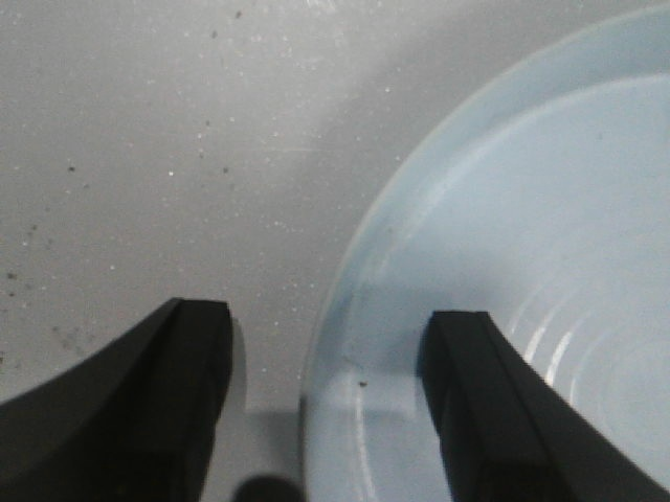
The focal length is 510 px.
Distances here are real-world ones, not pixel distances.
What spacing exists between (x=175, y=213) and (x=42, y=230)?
0.102 ft

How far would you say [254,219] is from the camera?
0.125 meters

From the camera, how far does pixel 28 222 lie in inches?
4.80

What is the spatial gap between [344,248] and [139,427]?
2.55 inches

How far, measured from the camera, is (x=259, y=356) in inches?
5.04

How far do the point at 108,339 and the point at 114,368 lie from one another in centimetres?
4.8

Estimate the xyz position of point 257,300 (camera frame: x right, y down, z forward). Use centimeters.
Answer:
(-1.9, 1.8, 12.7)

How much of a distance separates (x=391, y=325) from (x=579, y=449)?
5.6cm

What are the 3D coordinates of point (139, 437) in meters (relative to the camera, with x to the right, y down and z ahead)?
(-0.027, 0.029, 0.072)

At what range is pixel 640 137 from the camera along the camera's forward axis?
0.124 m

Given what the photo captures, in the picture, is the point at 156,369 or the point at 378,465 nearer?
the point at 156,369

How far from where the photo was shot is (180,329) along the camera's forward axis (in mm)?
101

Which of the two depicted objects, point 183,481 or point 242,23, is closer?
point 183,481

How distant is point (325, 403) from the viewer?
4.95 inches

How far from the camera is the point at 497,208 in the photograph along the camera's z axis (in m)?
0.123

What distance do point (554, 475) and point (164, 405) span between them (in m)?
0.057

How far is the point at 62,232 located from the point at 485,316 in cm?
10.0

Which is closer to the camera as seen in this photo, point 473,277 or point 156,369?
point 156,369

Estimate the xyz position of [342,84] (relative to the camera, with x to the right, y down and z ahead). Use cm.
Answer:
(0.2, -3.4, 12.3)

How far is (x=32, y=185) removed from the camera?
0.121 meters

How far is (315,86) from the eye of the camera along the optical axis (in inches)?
4.83
